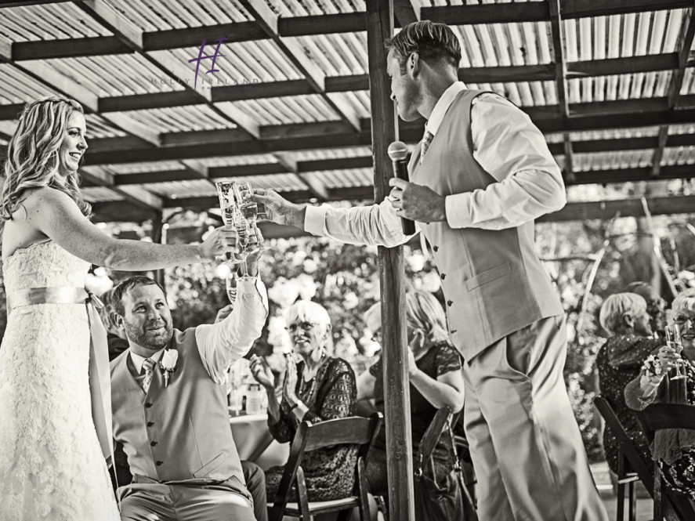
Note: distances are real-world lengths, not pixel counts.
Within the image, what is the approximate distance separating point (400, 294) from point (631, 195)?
37.3ft

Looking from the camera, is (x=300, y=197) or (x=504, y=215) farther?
(x=300, y=197)

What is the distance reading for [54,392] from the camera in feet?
9.34

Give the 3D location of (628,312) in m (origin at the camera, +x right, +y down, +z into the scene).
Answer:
(2.10, 0.39, 6.92)

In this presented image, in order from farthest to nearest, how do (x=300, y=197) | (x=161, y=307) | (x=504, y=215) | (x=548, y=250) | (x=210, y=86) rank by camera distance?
1. (x=548, y=250)
2. (x=300, y=197)
3. (x=210, y=86)
4. (x=161, y=307)
5. (x=504, y=215)

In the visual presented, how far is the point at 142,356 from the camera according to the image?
13.5 feet

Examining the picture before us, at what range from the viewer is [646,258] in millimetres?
13967

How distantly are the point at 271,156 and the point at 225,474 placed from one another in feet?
23.2

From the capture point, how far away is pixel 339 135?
361 inches

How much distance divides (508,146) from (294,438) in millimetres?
2420

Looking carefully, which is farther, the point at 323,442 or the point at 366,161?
the point at 366,161

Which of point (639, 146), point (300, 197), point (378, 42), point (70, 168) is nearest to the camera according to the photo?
point (70, 168)

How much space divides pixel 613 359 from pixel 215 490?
126 inches

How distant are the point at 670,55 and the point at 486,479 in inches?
227

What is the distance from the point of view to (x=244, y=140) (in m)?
9.26

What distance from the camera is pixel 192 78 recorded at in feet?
24.7

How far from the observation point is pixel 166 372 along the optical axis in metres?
3.92

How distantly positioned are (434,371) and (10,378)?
9.51 ft

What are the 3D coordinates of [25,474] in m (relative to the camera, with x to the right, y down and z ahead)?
(-0.97, 0.65, 2.76)

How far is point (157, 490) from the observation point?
3771mm

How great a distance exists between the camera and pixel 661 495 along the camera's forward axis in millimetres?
4913

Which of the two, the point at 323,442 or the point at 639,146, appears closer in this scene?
the point at 323,442

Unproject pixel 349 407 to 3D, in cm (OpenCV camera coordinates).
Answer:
(1, 80, 504)
